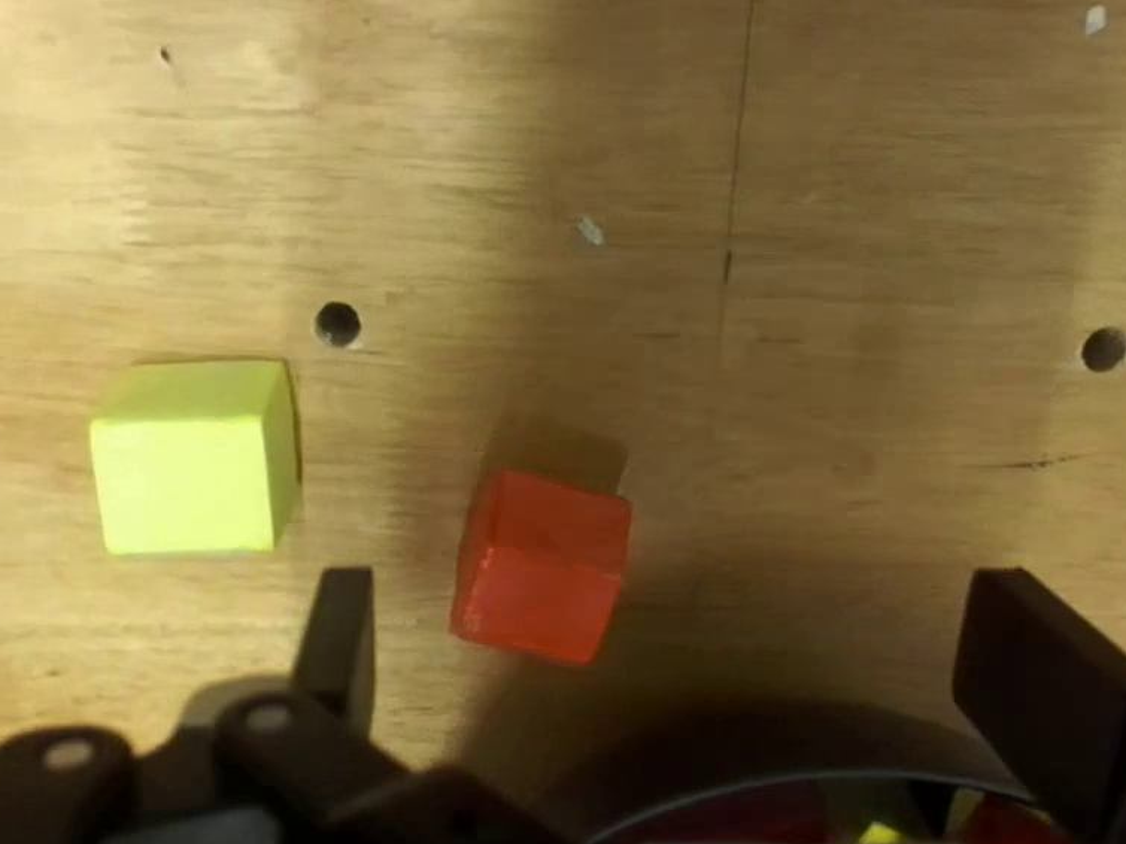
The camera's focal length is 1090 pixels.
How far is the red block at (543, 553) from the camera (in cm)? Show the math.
Real size ≈ 3.5 cm
Edge pixels: (520, 653), (560, 483)
Size in the image = √((560 − 520)² + (653 − 483)²) = 175 px
Depth = focal length × real size / size in the image = 1090 × 3.5 / 175 = 21.8 cm
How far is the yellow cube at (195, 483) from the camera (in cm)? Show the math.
Real size ≈ 4.0 cm
Edge pixels: (190, 361), (199, 553)
Size in the image = √((199 − 190)² + (553 − 361)²) = 192 px
Depth = focal length × real size / size in the image = 1090 × 4.0 / 192 = 22.7 cm
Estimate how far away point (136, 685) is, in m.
0.26
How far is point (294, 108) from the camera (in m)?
0.21
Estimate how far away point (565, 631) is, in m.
0.21
